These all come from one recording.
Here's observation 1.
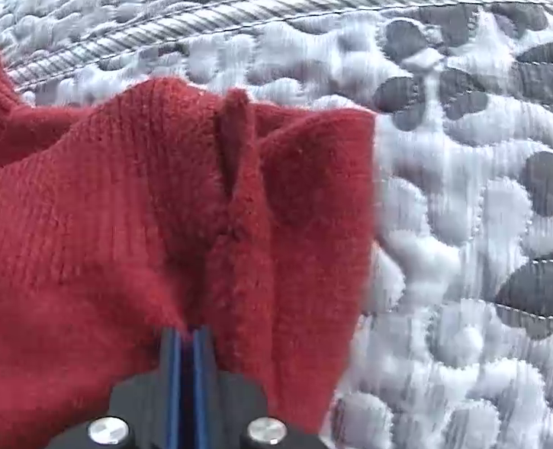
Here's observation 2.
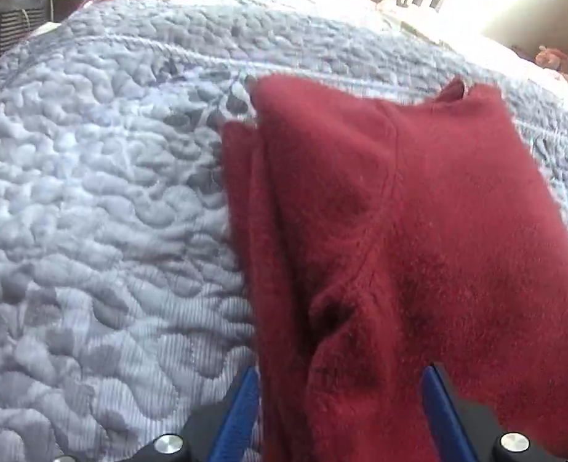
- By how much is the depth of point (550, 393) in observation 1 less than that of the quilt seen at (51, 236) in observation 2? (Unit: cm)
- 6.4 cm
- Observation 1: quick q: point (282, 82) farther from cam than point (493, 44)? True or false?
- true
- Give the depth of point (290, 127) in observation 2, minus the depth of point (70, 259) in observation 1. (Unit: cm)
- 4.8 cm
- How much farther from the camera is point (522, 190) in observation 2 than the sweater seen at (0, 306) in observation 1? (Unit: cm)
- 5.0 cm
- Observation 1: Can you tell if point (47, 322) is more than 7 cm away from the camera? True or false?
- true
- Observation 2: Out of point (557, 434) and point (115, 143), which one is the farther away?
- point (115, 143)
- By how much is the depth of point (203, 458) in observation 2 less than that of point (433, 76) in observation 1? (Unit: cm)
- 7.6 cm
